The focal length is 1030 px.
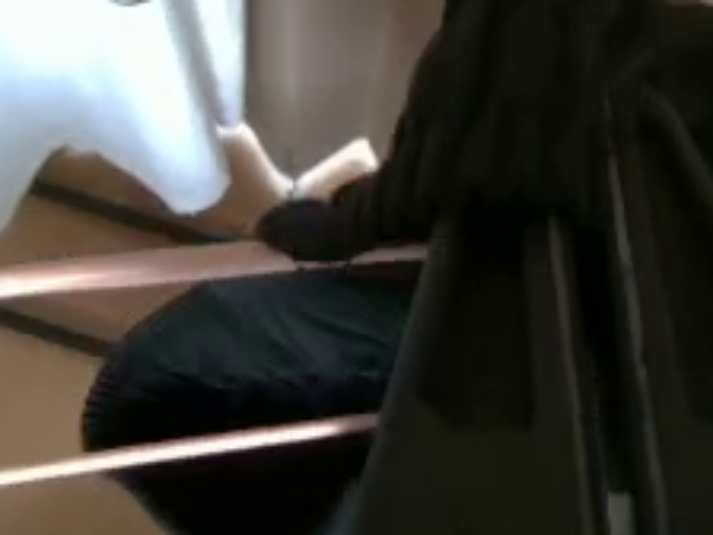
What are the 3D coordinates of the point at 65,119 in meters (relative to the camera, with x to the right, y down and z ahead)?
(-0.255, -0.134, 0.941)

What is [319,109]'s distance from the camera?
1169 millimetres

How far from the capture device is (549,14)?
0.114 metres

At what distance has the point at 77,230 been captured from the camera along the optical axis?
4.218 ft

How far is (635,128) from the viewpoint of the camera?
0.112m

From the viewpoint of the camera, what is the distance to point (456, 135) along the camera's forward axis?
11.1 cm

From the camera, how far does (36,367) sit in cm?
125.0

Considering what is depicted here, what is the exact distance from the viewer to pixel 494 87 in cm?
11.1

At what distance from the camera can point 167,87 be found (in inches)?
31.21

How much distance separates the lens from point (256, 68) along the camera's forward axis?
1.054 meters

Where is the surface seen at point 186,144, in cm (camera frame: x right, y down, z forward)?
(-13.9, -10.4, 87.1)
